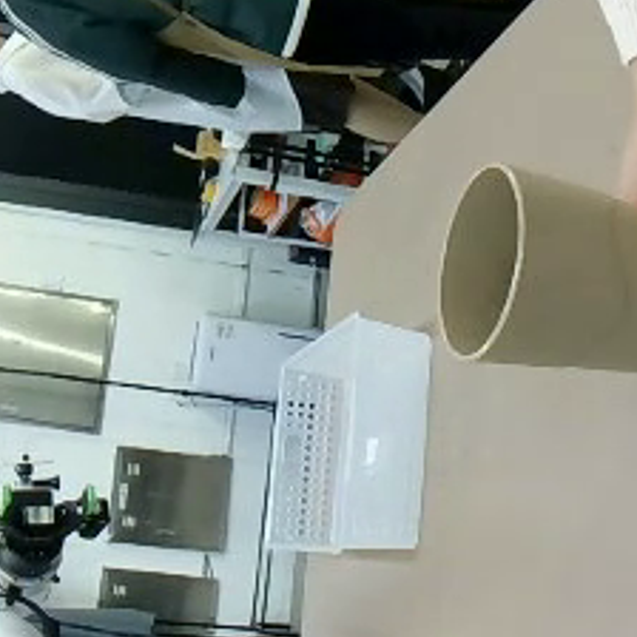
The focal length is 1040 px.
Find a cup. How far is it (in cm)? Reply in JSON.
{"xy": [615, 271], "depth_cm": 40.5}
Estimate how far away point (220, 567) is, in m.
4.160
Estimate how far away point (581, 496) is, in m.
0.627
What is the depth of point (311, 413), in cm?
108.8
